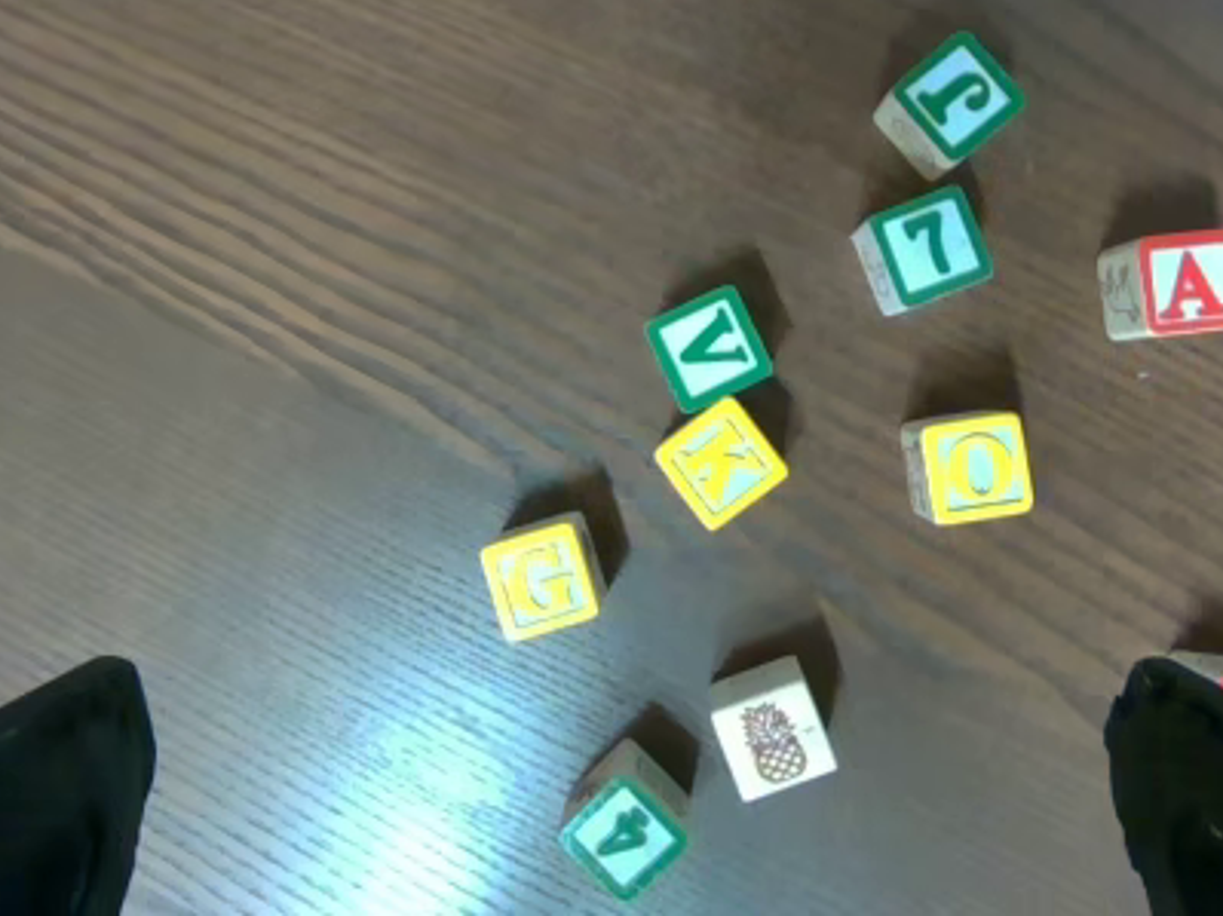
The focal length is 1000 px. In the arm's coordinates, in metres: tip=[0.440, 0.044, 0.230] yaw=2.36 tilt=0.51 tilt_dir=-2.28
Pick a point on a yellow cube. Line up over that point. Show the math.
Yellow cube: at (724, 470)
Going straight down, the gripper lands at: (645, 503)
Offset right in the image ~ 0.025 m
Offset up in the image ~ 0.013 m
Image right, in the arm's axes = (cos(yaw), sin(yaw)) = (cos(2.36), sin(2.36)) = (-0.710, 0.704)
Image up, in the arm's axes = (-sin(yaw), cos(yaw)) = (-0.704, -0.710)
Move = offset right * image right + offset up * image up = 0.025 * (-0.710, 0.704) + 0.013 * (-0.704, -0.710) = (-0.027, 0.008) m
Target = tip + move = (0.440, 0.044) + (-0.027, 0.008) = (0.413, 0.052) m
Length of the move = sqrt((-0.027)**2 + 0.008**2) = 0.028 m
Lined up before the move (within 0.02 m)? 0.028 >= 0.02, so no
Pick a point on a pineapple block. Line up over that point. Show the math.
Pineapple block: at (767, 718)
Going straight down, the gripper lands at: (645, 503)
Offset right in the image ~ 0.038 m
Offset up in the image ~ -0.061 m
Image right, in the arm's axes = (cos(yaw), sin(yaw)) = (cos(2.36), sin(2.36)) = (-0.710, 0.704)
Image up, in the arm's axes = (-sin(yaw), cos(yaw)) = (-0.704, -0.710)
Move = offset right * image right + offset up * image up = 0.038 * (-0.710, 0.704) + (-0.061) * (-0.704, -0.710) = (0.016, 0.070) m
Target = tip + move = (0.440, 0.044) + (0.016, 0.070) = (0.456, 0.114) m
Length of the move = sqrt(0.016**2 + 0.070**2) = 0.072 m
Lined up before the move (within 0.02 m)? 0.072 >= 0.02, so no
